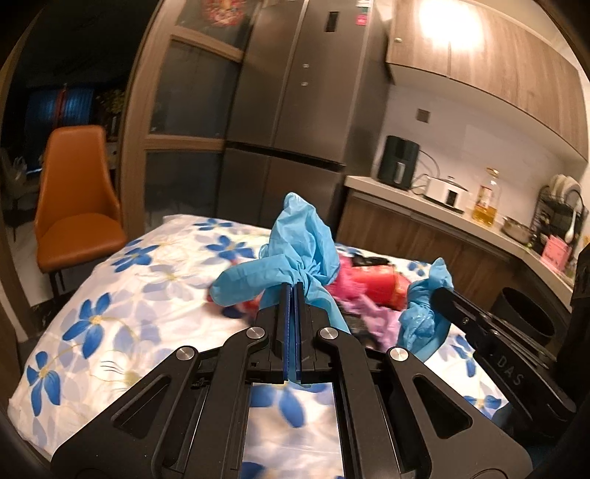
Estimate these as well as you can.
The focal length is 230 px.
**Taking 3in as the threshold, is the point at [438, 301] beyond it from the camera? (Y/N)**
Y

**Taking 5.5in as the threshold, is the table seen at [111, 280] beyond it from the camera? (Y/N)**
Y

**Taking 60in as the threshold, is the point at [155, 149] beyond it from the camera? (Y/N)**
N

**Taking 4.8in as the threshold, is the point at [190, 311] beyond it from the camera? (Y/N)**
Y

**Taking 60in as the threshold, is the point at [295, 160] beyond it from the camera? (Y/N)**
N

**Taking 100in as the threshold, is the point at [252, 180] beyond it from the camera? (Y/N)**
N

